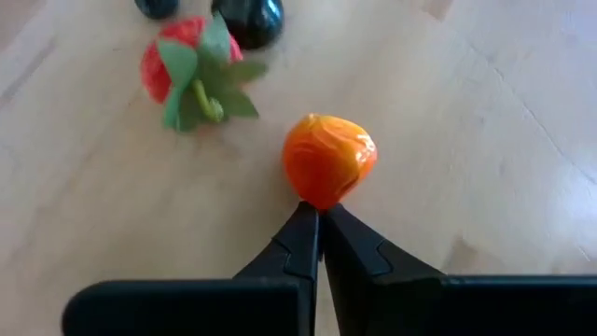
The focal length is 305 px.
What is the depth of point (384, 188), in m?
0.118
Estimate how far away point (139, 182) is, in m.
0.105
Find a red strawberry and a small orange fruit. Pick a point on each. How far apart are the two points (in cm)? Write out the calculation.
Red strawberry: at (186, 69), depth ~ 8.4 cm
Small orange fruit: at (328, 160), depth ~ 9.3 cm
Offset in the image plane ~ 4.7 cm
Depth offset = 9.3 - 8.4 = 0.9 cm
Distance = sqrt(offset in the image plane**2 + depth offset**2) = sqrt(4.7**2 + 0.9**2) = 4.8 cm
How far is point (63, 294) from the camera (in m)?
0.097
